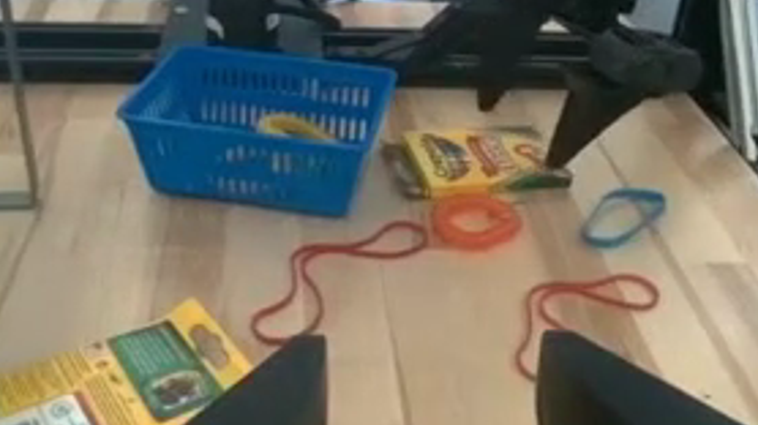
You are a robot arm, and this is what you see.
estimated width of the blue basket seen at column 214, row 88 - 16.5 cm
